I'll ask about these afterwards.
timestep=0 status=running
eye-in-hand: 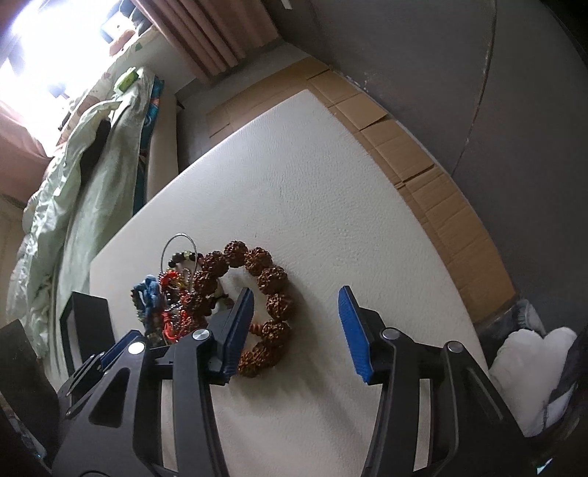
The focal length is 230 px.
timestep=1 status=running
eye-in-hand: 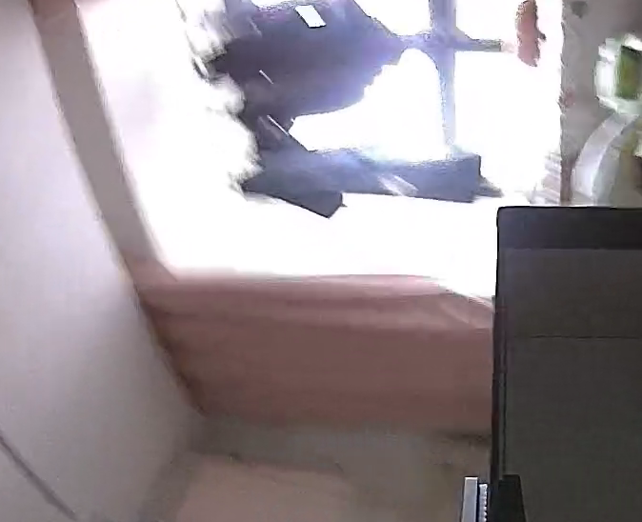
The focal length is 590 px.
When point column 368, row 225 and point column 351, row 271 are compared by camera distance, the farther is point column 368, row 225.
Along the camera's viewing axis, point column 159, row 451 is 2739 mm out.
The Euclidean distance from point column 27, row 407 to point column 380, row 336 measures 1450 mm.
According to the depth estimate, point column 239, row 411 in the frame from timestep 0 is 129 mm from the camera.
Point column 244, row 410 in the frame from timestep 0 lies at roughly 129 mm from the camera.
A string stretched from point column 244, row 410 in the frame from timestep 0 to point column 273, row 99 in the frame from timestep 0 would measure 1094 mm.
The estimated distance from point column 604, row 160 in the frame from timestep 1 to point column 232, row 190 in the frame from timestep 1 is 2173 mm.
